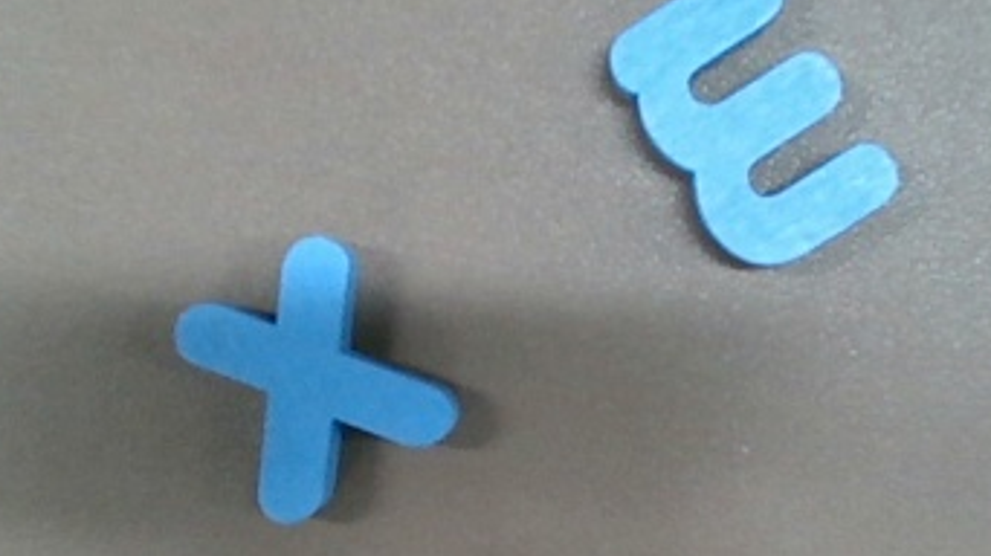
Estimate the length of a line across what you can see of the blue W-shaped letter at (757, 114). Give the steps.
True size: about 2.3 cm
Endpoints: (679, 164), (834, 67)
Apparent size = sqrt((834 - 679)^2 + (164 - 67)^2) = 183 px
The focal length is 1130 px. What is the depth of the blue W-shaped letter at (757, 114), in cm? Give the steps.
Distance from the camera = focal length * true size / apparent size = 1130 * 2.3 / 183 = 14.2 cm
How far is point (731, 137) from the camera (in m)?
0.14
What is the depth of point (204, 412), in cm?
15.2
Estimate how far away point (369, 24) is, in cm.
14.7
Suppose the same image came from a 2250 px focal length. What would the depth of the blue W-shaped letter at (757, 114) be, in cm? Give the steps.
Distance from the camera = focal length * true size / apparent size = 2250 * 2.3 / 183 = 28.3 cm
